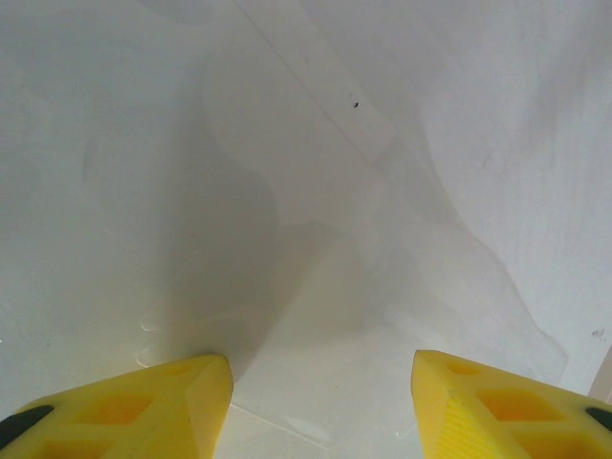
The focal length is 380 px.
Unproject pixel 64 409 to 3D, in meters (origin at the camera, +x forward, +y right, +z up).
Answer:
(0.063, -0.042, -0.030)

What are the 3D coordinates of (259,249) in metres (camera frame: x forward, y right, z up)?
(0.084, -0.011, -0.004)

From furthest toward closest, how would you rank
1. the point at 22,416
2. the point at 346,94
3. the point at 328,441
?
the point at 328,441
the point at 346,94
the point at 22,416

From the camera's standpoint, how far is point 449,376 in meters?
0.074

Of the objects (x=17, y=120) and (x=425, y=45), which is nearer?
(x=17, y=120)

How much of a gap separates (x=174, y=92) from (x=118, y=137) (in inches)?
0.52

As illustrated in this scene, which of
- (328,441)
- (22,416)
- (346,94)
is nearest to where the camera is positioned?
(22,416)

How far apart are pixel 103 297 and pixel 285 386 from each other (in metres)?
0.050

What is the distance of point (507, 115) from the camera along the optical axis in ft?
0.323

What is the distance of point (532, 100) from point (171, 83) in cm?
9.1

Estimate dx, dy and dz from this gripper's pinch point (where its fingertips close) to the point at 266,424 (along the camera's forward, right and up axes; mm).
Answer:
(7, -13, -17)

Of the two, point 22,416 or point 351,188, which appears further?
point 351,188

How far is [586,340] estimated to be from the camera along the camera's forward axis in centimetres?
14.6

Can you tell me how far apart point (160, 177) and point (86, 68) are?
22 mm

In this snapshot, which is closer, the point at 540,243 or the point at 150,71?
the point at 150,71

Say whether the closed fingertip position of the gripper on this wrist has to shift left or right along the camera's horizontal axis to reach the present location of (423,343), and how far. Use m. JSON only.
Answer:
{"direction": "right", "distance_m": 0.033}

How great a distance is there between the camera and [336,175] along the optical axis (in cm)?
8.6

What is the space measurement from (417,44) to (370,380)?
0.294ft

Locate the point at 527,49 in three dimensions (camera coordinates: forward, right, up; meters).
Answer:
(0.095, 0.055, 0.046)

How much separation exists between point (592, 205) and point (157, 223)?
133 millimetres

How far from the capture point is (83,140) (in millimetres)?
66

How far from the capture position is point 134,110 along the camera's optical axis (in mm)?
68

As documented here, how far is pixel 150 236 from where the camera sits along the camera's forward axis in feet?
0.246

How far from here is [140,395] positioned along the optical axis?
6.9 cm

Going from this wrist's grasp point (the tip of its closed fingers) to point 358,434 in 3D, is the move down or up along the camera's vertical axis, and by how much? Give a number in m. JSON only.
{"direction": "down", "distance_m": 0.028}

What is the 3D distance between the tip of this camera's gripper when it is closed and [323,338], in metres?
0.009

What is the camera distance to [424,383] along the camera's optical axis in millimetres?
83
